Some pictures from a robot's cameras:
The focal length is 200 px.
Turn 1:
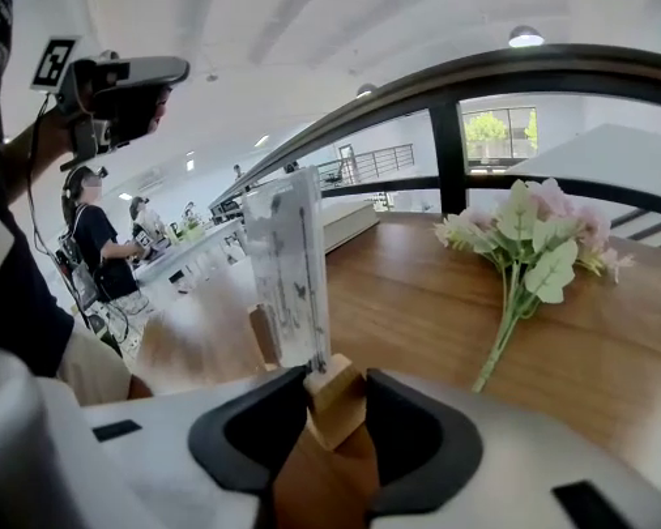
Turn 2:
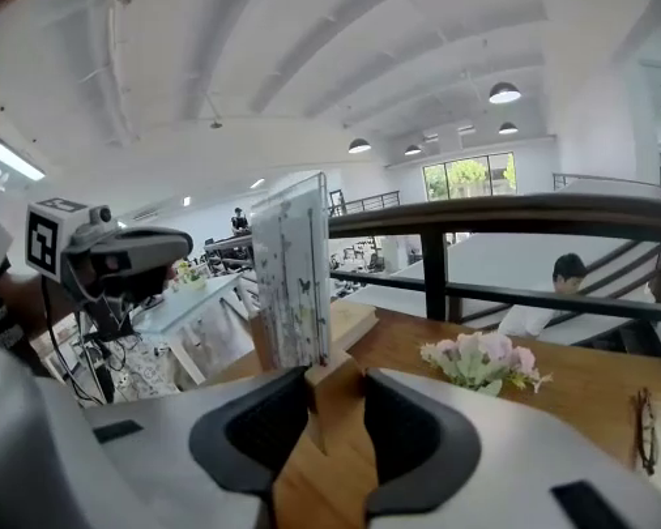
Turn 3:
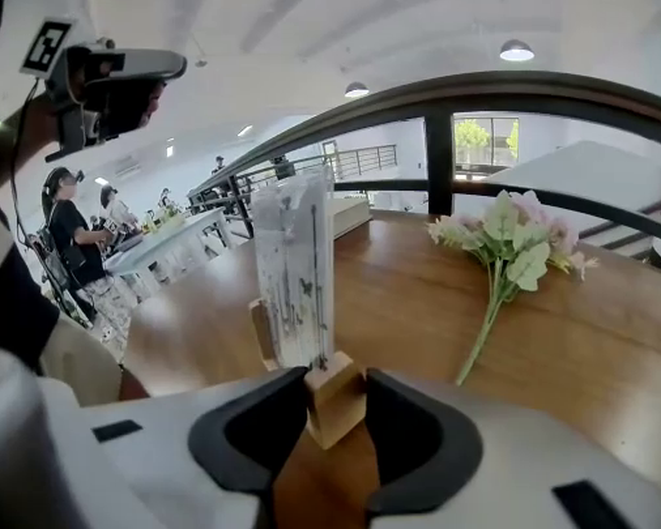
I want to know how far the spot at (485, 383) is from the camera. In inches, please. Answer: 4.1
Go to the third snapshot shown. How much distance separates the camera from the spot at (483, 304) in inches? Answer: 6.5
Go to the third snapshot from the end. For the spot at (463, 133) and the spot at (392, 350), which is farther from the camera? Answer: spot at (463, 133)
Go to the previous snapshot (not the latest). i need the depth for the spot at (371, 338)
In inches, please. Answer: 18.6
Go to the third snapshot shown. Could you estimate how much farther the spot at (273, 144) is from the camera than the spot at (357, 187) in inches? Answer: 6.1
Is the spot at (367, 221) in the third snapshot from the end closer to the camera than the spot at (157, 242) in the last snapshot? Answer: Yes
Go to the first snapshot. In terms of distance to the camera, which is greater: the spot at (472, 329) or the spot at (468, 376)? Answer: spot at (472, 329)
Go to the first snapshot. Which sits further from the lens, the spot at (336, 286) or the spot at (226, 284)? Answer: spot at (226, 284)
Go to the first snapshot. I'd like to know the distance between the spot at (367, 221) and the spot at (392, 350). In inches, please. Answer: 11.7
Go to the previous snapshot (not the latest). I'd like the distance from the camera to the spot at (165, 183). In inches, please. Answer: 129.8
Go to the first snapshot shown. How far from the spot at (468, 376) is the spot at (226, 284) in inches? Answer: 16.8
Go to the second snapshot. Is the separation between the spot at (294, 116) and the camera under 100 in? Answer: No
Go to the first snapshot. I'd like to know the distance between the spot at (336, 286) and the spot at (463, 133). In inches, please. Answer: 15.4
